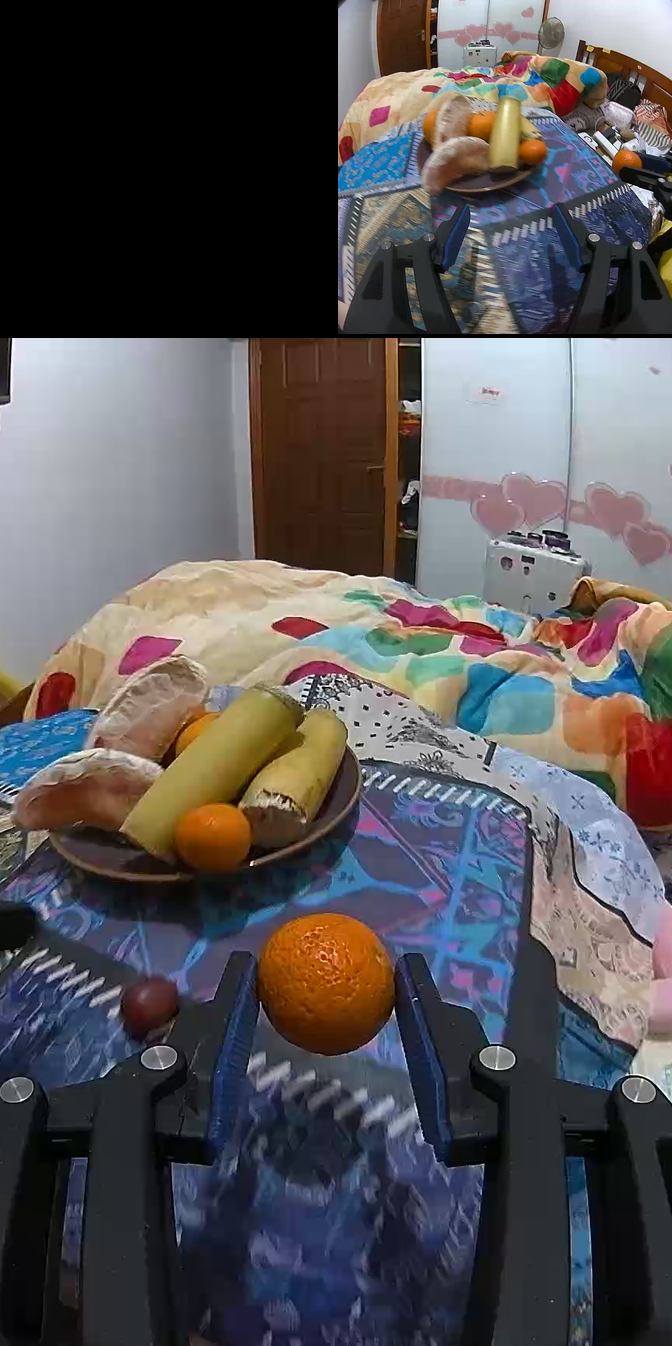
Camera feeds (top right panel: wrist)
[request] Given pixel x=474, y=175 and the fruit plate at x=486, y=189, return the one closer to the camera.
[reply] fruit plate at x=486, y=189
[request] Given pixel x=418, y=122 and pixel x=635, y=91, return the one closer to the camera.
[reply] pixel x=418, y=122
[request] Given pixel x=519, y=161 and pixel x=624, y=75, return the one closer to the camera.
[reply] pixel x=519, y=161
[request] What's the depth of pixel x=380, y=188 in this frame (metres)? Number only.
[reply] 0.18
[request] How far away from the viewer does pixel x=434, y=116 sit (metres)? Number only.
[reply] 0.21
[request] What is the Euclidean distance between pixel x=380, y=188 and the fruit plate at x=486, y=189 (metres)? Number only.
[reply] 0.17
